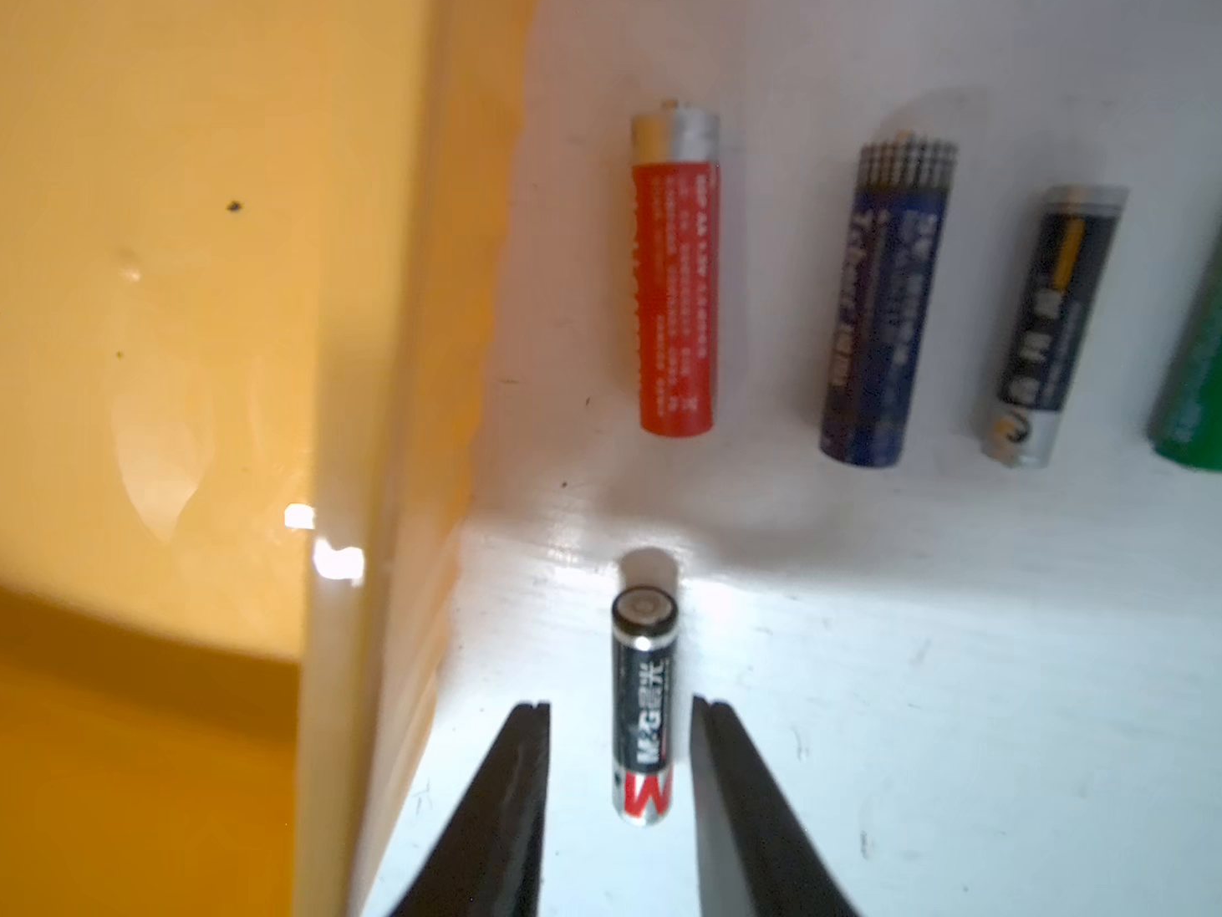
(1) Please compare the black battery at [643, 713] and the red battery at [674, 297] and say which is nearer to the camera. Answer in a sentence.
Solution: Measured from the camera, the closer of the black battery at [643, 713] and the red battery at [674, 297] is the red battery.
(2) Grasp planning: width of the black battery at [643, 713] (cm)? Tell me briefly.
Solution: The width of the black battery at [643, 713] is 1.2 cm.
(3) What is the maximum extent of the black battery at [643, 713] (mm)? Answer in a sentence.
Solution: The longest side of the black battery at [643, 713] is approximately 47 mm.
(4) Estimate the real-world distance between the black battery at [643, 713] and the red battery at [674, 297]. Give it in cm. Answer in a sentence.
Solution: In the real scene, the black battery at [643, 713] and the red battery at [674, 297] are separated by 7.6 cm, point to point.
